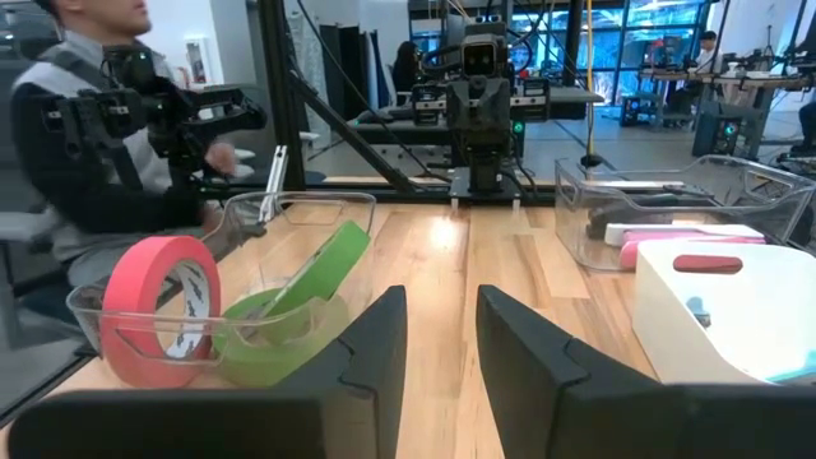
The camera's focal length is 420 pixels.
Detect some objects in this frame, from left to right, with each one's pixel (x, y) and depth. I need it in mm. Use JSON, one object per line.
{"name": "red tape roll", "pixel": [129, 329], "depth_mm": 281}
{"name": "clear plastic bin", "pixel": [260, 241], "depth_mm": 622}
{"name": "green tape roll", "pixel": [321, 276], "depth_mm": 318}
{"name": "black computer tower", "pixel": [630, 110], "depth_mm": 4545}
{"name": "clear plastic bin", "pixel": [714, 189], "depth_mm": 690}
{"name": "black computer tower", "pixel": [715, 133], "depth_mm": 4118}
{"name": "white plastic bin", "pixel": [755, 324], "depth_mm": 381}

